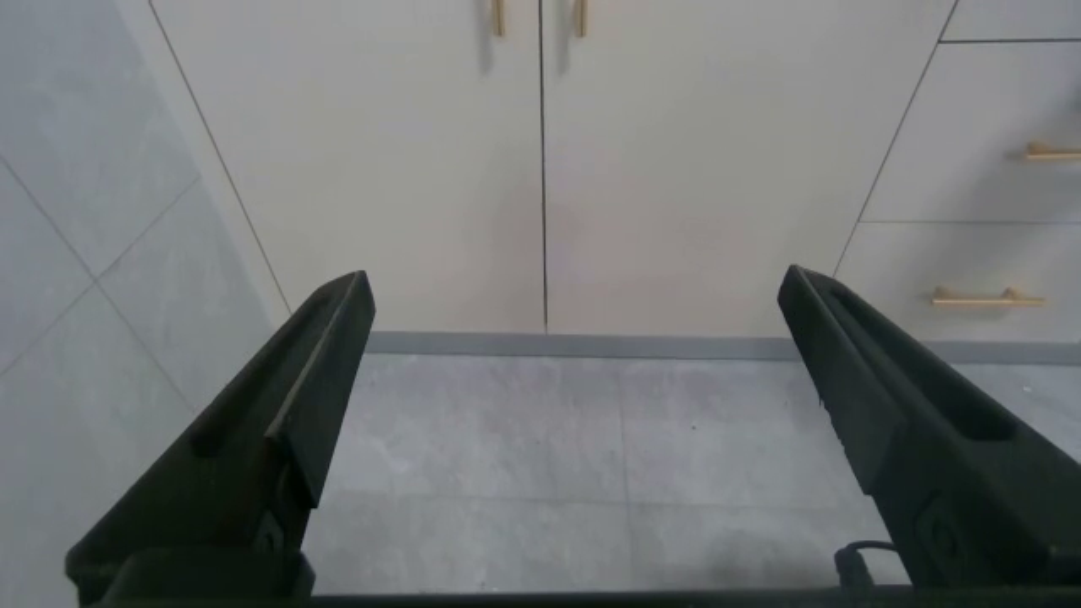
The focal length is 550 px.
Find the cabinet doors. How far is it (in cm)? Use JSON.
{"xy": [423, 152], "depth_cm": 69.0}
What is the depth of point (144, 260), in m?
0.616
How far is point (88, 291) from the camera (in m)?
0.542
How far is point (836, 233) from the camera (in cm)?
75.6
